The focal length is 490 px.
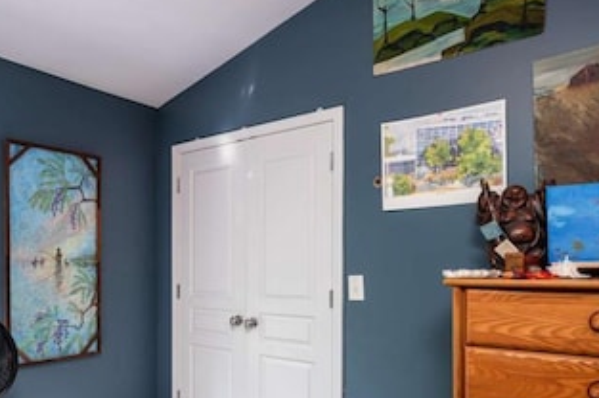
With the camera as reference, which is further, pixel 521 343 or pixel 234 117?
pixel 234 117

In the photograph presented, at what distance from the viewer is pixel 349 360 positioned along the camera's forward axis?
2.60 meters

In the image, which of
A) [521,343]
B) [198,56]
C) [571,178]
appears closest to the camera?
[521,343]

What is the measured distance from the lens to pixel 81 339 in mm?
2978

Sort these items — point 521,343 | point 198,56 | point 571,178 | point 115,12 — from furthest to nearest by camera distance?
point 198,56, point 115,12, point 571,178, point 521,343

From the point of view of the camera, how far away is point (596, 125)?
2.15 metres

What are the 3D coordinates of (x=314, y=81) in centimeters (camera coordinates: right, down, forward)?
(6, -65, 296)

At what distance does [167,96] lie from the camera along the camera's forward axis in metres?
3.62

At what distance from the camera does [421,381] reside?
237cm

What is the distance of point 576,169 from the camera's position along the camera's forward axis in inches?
85.0

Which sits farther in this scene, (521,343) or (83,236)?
(83,236)

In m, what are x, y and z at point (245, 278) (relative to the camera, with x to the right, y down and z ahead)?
(-0.36, 0.53, 3.09)

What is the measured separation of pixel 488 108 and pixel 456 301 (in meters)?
1.00

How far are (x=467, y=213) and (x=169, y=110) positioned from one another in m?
2.29

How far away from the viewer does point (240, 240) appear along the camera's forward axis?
314 centimetres

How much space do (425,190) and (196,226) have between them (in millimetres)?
1634

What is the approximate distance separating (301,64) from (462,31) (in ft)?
2.98

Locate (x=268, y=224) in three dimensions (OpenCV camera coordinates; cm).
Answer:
(-21, 18, 303)

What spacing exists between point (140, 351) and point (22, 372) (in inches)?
35.7

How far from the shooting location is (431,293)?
242cm

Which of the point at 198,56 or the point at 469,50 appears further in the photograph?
the point at 198,56

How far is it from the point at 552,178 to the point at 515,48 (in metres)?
0.61

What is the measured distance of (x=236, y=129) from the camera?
3.27 meters
